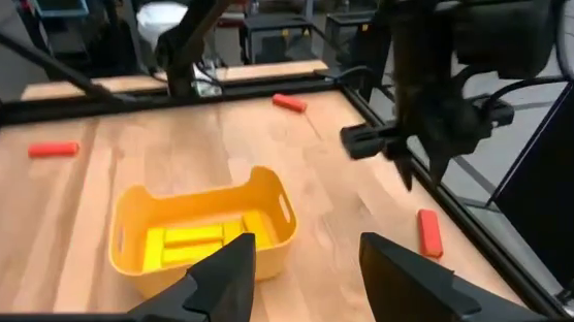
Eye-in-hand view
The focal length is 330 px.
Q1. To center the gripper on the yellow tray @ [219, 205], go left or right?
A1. left

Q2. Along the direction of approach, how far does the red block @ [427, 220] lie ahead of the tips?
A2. around 0.323 m

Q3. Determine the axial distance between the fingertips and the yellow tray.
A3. around 0.331 m

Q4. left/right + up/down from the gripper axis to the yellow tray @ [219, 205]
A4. left by 0.092 m; down by 0.133 m

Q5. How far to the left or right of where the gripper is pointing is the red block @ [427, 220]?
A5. right by 0.199 m

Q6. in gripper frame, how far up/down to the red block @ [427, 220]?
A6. down by 0.151 m

